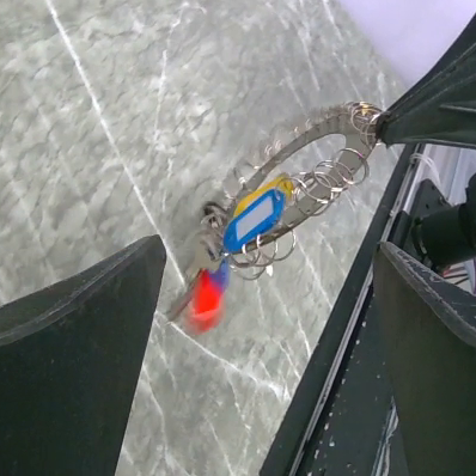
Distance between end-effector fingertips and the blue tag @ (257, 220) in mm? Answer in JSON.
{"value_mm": 121}
